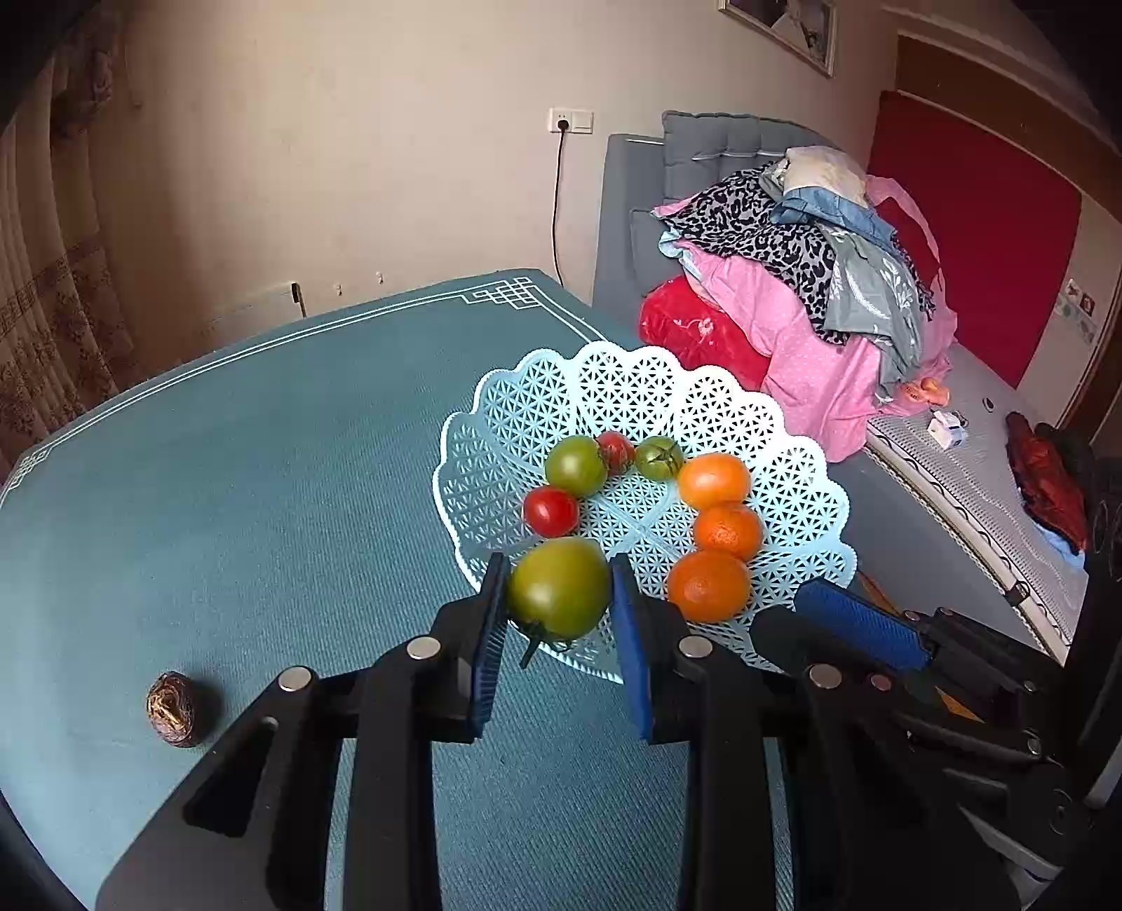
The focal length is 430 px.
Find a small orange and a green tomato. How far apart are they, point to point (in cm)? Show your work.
Small orange: pixel (707, 583), depth ≈ 18.3 cm
Green tomato: pixel (574, 463), depth ≈ 22.9 cm
Difference across the image ≈ 8.0 cm
Depth difference = 22.9 − 18.3 = 4.6 cm
Distance = √(difference across the image² + depth difference²) = √(8.0² + 4.6²) = 9.2 cm
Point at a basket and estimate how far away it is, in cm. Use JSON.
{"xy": [640, 393], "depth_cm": 28.0}
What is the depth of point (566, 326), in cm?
39.3
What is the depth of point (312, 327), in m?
0.383
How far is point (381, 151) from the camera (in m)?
0.933
